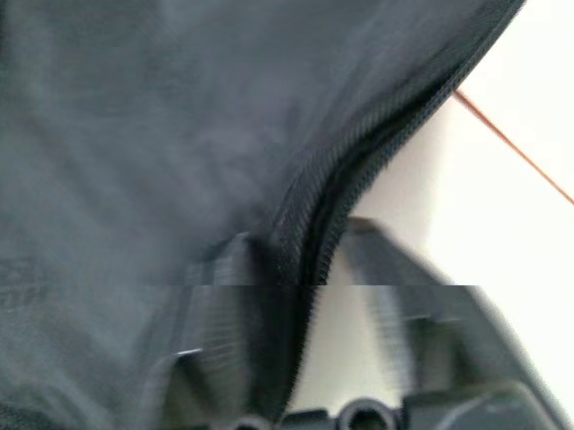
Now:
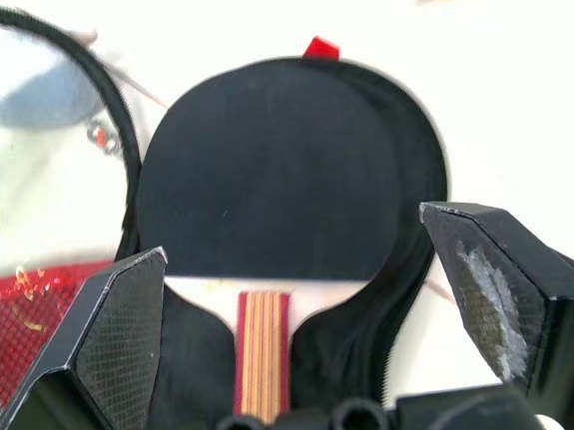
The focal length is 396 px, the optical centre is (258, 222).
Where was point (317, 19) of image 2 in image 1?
out of view
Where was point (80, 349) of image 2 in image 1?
on the gripper
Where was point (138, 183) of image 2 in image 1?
out of view
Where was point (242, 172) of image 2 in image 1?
out of view
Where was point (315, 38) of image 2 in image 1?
out of view
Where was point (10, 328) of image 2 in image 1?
out of view
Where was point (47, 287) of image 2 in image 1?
out of view
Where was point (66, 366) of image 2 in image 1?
on the gripper
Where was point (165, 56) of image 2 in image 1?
out of view
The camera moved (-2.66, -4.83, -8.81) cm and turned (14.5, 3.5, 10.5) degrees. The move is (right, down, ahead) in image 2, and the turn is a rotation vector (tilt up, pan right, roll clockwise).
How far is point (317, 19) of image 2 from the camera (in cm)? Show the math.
In image 1: out of view, so can't triangulate
Depth ≈ 29.6 cm
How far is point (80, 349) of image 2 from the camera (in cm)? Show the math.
In image 1: it moves with the camera, so can't triangulate
Depth ≈ 6.2 cm
